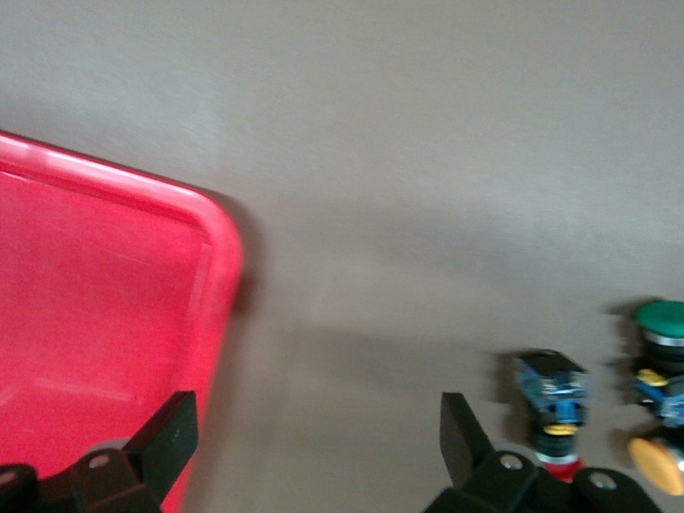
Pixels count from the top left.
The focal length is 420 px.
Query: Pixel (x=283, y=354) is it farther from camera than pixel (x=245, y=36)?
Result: yes
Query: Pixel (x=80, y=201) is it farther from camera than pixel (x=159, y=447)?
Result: yes
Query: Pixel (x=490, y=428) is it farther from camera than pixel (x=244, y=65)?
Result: yes
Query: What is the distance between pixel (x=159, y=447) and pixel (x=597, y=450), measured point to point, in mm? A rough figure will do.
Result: 319
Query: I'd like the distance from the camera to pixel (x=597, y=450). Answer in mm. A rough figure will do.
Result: 307
